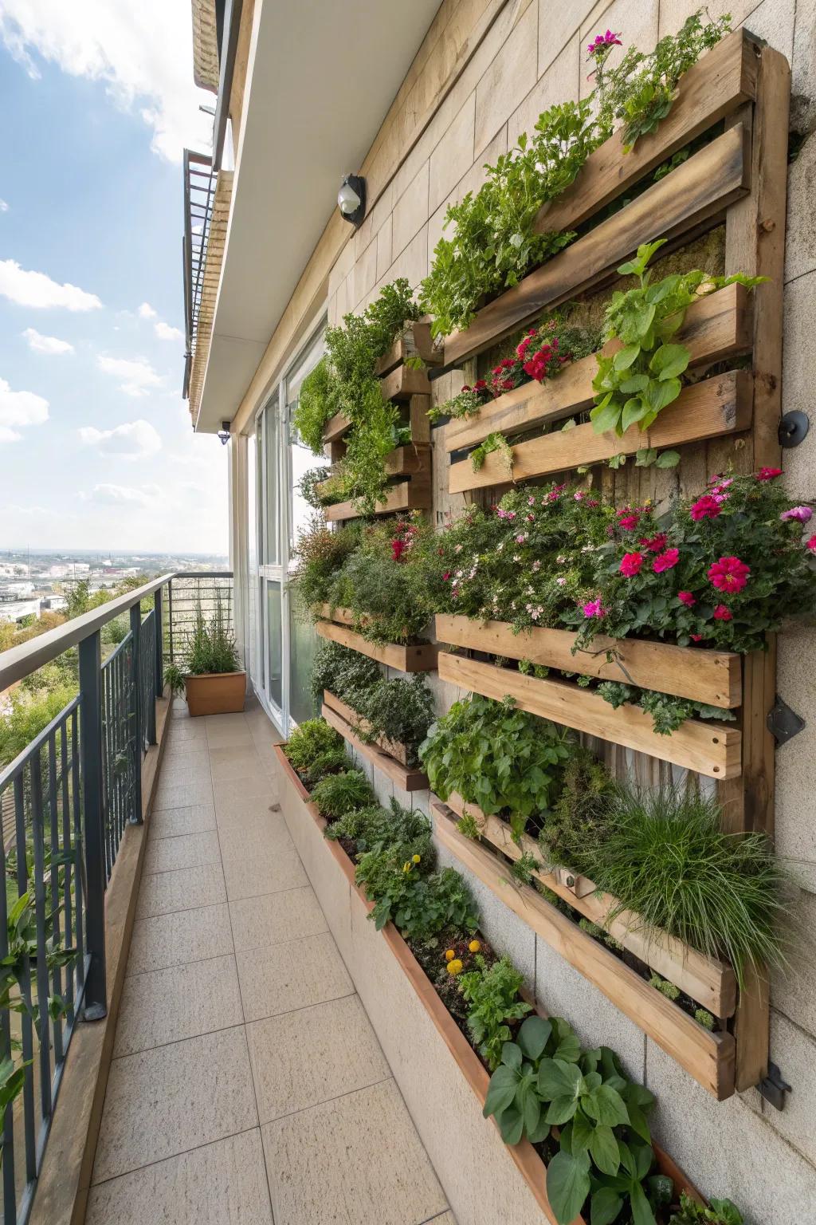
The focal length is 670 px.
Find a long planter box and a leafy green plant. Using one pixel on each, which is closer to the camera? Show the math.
Long planter box: at (592, 660), depth ~ 160.8 cm
Leafy green plant: at (646, 342), depth ~ 143.8 cm
Comparison: 143.8 < 160.8
Closer: leafy green plant
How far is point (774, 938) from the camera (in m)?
1.375
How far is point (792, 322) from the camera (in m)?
1.394
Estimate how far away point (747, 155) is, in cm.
137.4
